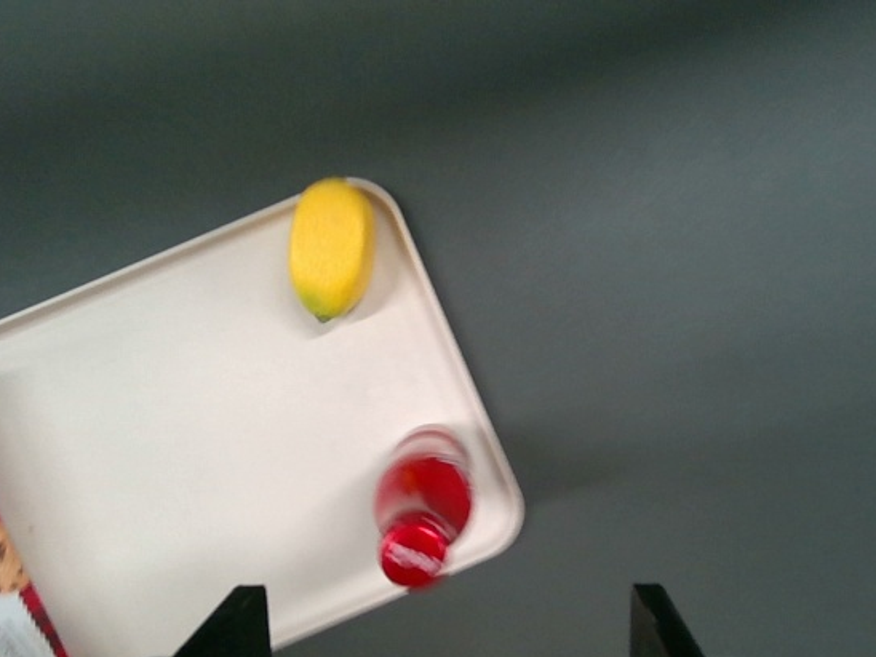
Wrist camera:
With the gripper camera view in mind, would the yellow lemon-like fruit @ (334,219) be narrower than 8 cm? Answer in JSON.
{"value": true}
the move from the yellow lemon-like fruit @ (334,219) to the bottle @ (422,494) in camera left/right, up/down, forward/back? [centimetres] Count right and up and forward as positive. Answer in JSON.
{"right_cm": 5.6, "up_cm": -14.5, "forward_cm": -6.5}
